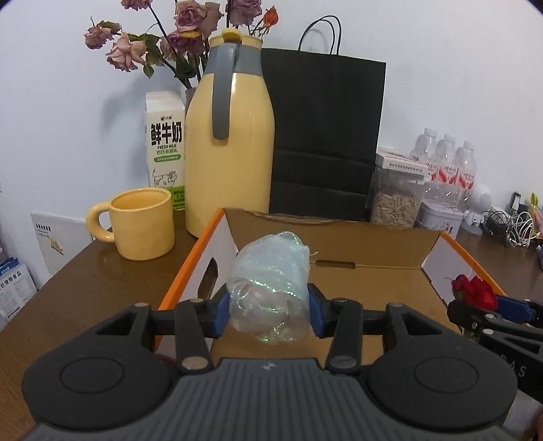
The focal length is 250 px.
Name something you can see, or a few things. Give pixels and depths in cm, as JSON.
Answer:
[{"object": "yellow mug", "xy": [142, 223], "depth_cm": 30.1}, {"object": "open cardboard box", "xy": [339, 237], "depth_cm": 33.3}, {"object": "milk carton", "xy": [166, 149], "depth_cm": 42.1}, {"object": "yellow jug", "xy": [230, 135], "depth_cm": 31.3}, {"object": "crumpled plastic bag", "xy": [267, 288], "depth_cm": 12.8}]

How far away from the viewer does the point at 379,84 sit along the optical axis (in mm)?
375

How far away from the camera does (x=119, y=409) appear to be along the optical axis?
1.44 inches

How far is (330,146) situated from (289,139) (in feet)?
0.26

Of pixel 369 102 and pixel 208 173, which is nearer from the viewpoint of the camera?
pixel 208 173

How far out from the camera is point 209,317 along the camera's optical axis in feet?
0.33

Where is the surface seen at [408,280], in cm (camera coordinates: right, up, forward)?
(20.2, -7.8, 32.4)

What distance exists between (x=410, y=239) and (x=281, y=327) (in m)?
0.28

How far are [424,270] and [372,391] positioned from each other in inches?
14.39

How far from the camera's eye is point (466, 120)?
1.537 ft

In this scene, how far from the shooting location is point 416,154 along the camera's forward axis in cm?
51.2

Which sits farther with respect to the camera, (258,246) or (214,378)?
(258,246)

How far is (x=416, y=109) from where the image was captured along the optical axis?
485 millimetres

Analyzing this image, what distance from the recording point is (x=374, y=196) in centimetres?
47.7

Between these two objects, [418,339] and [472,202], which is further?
[472,202]

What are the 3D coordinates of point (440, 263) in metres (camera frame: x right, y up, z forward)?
(0.249, -0.053, 0.307)

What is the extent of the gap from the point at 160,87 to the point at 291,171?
40.3 cm

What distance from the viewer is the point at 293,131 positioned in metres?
0.45
